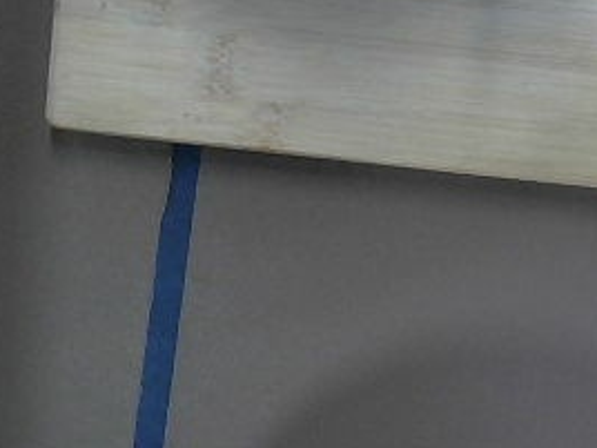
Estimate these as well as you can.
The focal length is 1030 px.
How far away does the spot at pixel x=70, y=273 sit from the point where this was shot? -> 0.329 meters
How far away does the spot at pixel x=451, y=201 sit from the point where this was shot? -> 0.332 meters
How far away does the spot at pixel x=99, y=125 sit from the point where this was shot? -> 0.307 meters
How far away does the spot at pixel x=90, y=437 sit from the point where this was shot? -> 0.343 meters
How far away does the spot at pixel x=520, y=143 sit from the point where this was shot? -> 0.321 meters
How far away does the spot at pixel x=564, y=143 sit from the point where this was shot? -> 0.322 meters
